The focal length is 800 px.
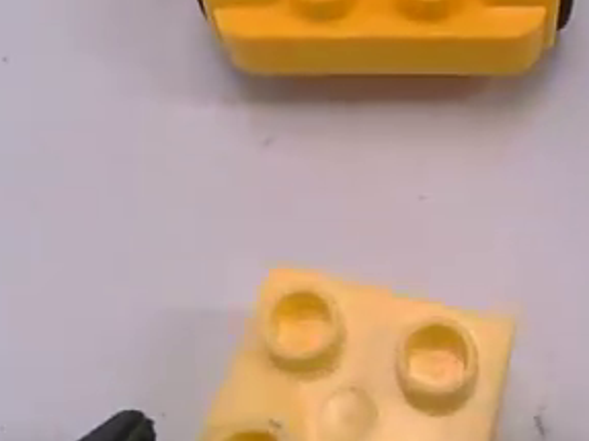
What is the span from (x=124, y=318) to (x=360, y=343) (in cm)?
4.5

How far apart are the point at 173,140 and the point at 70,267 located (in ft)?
0.087

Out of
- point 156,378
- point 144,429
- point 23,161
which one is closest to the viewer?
point 144,429

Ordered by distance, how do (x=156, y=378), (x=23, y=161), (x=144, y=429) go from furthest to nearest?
(x=23, y=161) > (x=156, y=378) > (x=144, y=429)

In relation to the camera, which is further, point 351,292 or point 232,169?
point 232,169

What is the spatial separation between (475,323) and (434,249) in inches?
1.21

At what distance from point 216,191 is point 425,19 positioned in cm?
4.4

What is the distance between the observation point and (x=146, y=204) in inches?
5.34

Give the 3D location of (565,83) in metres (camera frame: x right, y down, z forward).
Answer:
(0.047, -0.024, 0.133)

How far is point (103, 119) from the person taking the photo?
145 mm

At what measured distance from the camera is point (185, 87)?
0.146 meters

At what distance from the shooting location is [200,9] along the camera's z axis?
15.4 centimetres

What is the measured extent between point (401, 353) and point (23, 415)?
0.060 meters

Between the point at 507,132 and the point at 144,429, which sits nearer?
the point at 144,429

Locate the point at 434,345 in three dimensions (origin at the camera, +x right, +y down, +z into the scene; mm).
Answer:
(17, 15, 94)

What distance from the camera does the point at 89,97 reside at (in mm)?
148

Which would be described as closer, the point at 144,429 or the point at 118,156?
the point at 144,429

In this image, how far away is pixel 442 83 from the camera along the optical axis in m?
0.137

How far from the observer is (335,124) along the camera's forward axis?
0.449ft

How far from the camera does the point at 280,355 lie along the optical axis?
0.307ft

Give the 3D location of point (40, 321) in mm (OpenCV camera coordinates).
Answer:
(-38, 15, 129)

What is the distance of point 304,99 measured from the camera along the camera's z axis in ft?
0.460

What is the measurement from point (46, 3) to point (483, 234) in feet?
0.319
